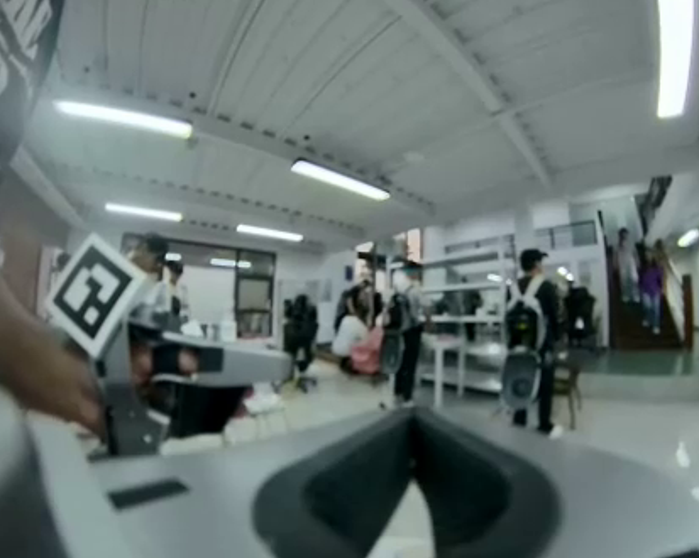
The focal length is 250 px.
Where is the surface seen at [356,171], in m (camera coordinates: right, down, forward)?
(0.052, -1.407, 3.222)

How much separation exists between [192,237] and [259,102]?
14.576 feet

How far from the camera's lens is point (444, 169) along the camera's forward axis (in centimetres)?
294.9

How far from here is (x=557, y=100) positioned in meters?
1.428

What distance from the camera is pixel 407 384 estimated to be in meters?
2.688

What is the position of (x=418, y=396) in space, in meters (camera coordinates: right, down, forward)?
(0.828, 1.498, 2.928)

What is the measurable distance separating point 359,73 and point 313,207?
2.928 m

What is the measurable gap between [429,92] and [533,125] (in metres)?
1.117

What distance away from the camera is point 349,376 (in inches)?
164.30

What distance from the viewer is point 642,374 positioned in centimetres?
155.0

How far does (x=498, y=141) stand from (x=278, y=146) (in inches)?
92.45

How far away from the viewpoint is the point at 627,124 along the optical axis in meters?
1.286

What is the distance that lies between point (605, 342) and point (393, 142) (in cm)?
483.9

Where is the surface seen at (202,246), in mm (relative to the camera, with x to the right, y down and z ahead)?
(-3467, -763, 5818)

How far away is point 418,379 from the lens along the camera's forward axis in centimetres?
341.3

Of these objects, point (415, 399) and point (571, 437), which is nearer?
point (571, 437)

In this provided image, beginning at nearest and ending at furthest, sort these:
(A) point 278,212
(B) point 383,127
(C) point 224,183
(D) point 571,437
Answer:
(D) point 571,437 → (B) point 383,127 → (C) point 224,183 → (A) point 278,212

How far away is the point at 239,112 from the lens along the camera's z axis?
2.179 m

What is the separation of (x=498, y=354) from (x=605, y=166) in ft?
8.874

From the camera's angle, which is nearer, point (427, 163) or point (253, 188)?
point (427, 163)

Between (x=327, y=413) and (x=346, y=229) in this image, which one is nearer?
(x=327, y=413)

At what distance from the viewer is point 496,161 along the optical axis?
2.560m

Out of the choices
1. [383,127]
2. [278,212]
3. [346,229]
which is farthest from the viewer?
[346,229]
